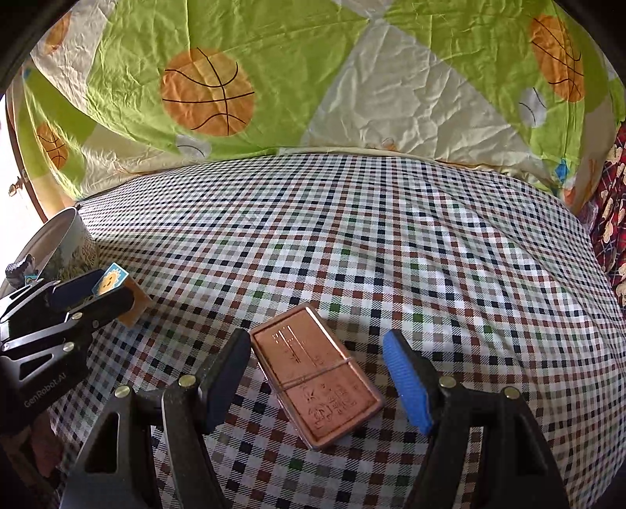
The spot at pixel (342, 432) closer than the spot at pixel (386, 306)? Yes.
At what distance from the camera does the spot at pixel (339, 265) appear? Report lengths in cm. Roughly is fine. 18 centimetres.
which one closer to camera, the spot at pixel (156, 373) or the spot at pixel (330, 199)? The spot at pixel (156, 373).
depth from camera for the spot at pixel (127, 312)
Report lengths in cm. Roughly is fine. 13 centimetres.
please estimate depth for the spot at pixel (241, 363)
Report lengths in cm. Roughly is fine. 10 centimetres.
